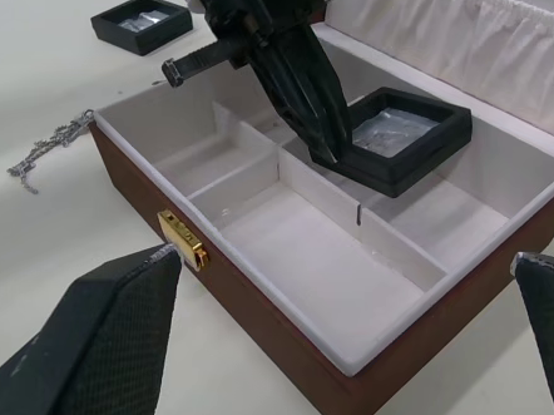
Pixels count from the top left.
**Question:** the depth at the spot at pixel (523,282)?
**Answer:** 3.7 inches

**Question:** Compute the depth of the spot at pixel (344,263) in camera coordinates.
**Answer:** 10.5 inches

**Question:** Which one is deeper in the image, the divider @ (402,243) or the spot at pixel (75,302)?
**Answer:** The divider @ (402,243)

